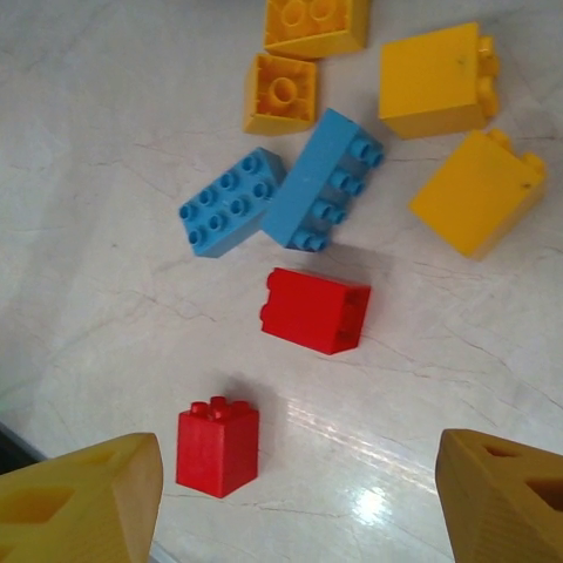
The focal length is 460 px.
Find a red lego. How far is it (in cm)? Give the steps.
Position in the image: (314, 311)
Edges: (266, 303), (363, 323)
Size in pixels = √((363 − 266)² + (323 − 303)²) = 99 px
Real size ≈ 4.7 cm
Distance = focal length × real size / size in pixels = 460 × 4.7 / 99 = 21.8 cm
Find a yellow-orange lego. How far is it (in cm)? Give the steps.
Position in the image: (438, 75)
Edges: (380, 88), (497, 73)
Size in pixels = √((497 − 380)² + (88 − 73)²) = 118 px
Real size ≈ 4.9 cm
Distance = focal length × real size / size in pixels = 460 × 4.9 / 118 = 19.1 cm
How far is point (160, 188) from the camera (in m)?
0.300
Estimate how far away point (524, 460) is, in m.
0.075
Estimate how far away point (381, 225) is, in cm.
22.4
